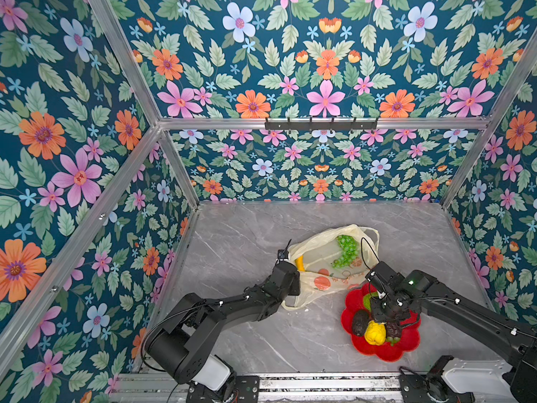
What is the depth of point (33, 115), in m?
0.545
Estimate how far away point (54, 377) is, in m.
0.591
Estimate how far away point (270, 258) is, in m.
1.042
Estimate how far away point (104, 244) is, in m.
0.739
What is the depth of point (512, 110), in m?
0.873
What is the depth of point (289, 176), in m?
1.164
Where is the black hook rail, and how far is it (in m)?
(309, 126), 0.937 m
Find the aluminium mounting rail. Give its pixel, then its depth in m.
(298, 393), 0.757 m
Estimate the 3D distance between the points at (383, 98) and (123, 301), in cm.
107.0
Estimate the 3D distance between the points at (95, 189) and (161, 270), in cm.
41.3
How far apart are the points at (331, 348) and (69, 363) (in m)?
0.681
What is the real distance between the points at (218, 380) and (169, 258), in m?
0.623
